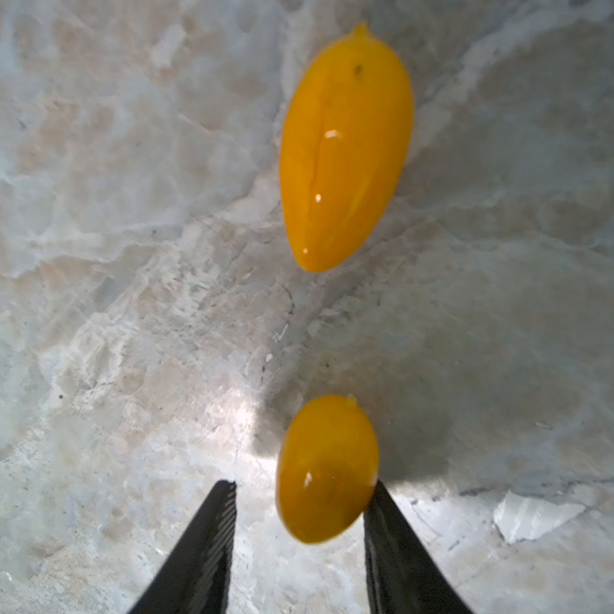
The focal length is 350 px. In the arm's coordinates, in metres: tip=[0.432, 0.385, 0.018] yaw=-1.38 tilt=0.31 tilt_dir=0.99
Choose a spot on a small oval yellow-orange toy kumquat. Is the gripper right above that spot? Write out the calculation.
Small oval yellow-orange toy kumquat: at (328, 457)
Where the gripper would land: (292, 500)
Error right in the image ~ 0.011 m
Error up in the image ~ 0.021 m
Image right, in the arm's axes = (cos(yaw), sin(yaw)) = (cos(-1.38), sin(-1.38)) = (0.190, -0.982)
Image up, in the arm's axes = (-sin(yaw), cos(yaw)) = (0.982, 0.190)
Move = error right * image right + error up * image up = 0.011 * (0.190, -0.982) + 0.021 * (0.982, 0.190) = (0.023, -0.007) m
New position = tip + move = (0.432, 0.385) + (0.023, -0.007) = (0.455, 0.378) m
Length of the move = sqrt(0.023**2 + (-0.007)**2) = 0.024 m
Lined up (within 0.02 m)? 0.024 >= 0.02, so no
